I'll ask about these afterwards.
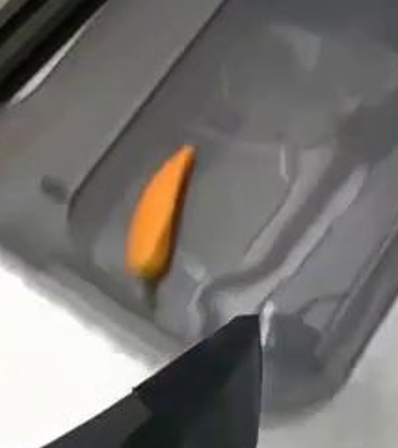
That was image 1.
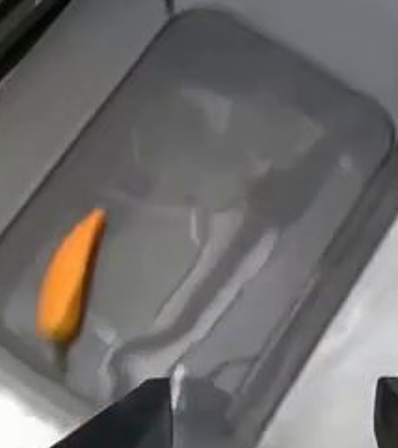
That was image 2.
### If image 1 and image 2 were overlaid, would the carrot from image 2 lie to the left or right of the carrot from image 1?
left

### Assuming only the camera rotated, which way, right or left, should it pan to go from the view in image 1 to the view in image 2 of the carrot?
right

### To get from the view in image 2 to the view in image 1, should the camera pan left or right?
left

